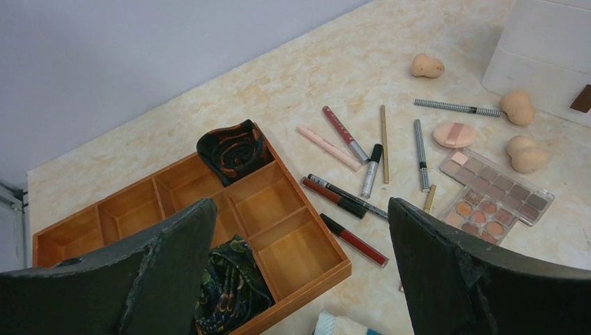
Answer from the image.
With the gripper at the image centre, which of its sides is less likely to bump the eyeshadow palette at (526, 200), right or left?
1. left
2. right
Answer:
1.
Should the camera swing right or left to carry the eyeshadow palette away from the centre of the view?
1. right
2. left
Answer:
2.
